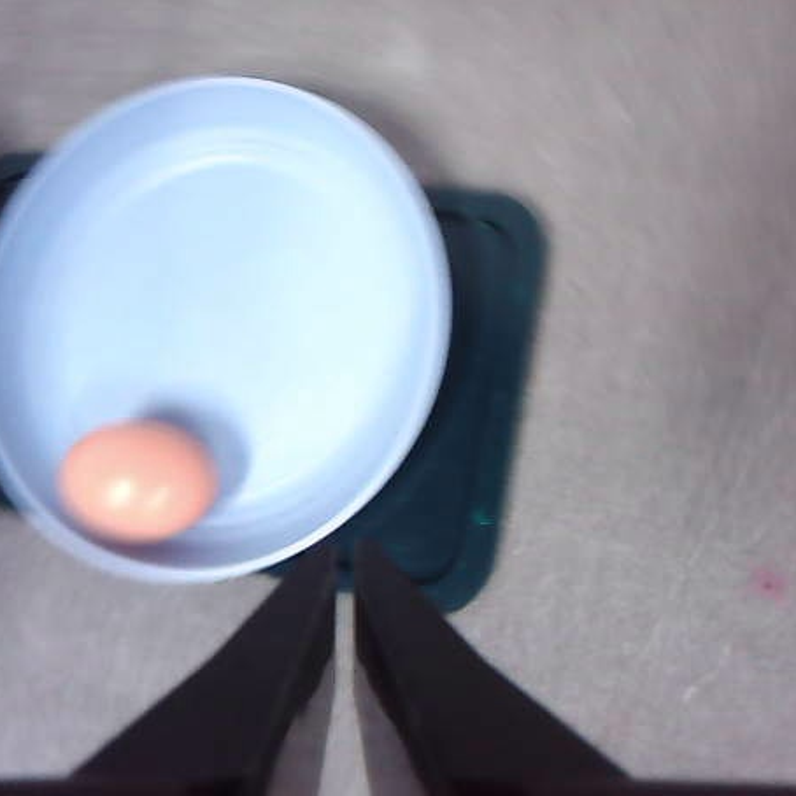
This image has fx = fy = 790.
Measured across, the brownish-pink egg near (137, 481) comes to 6 cm.
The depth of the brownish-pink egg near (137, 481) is 29 cm.
